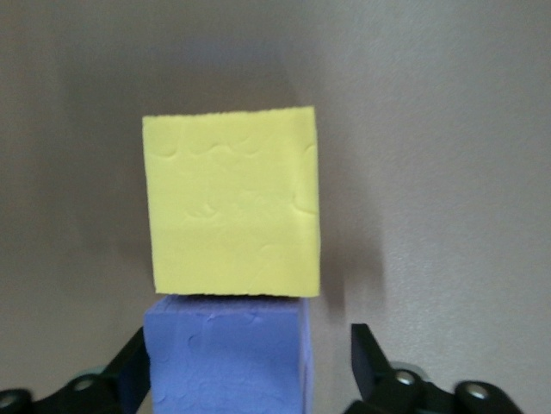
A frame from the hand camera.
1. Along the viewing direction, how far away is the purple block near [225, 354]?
117 millimetres
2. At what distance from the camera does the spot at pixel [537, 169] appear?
155 millimetres
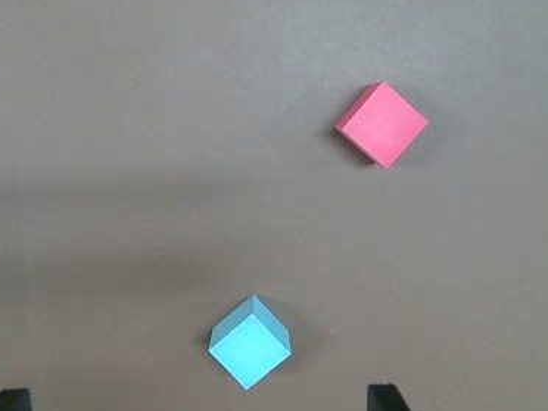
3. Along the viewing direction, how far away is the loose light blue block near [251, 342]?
580 millimetres
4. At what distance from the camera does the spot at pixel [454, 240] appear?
627 millimetres
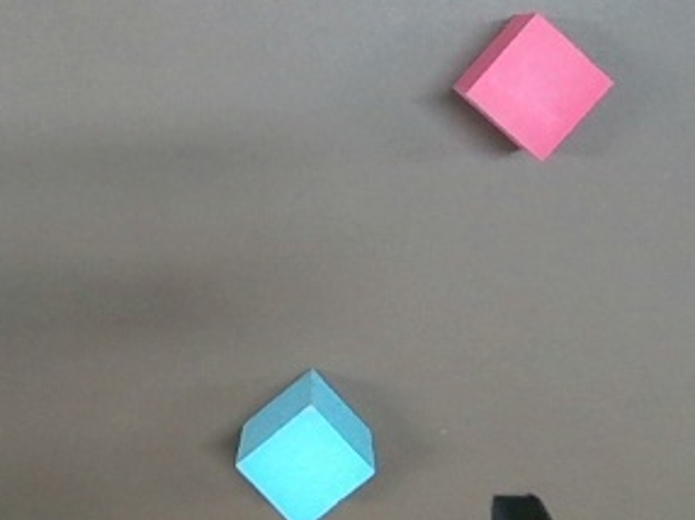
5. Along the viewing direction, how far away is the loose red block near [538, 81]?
522 millimetres
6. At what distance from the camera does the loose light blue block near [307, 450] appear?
573 millimetres
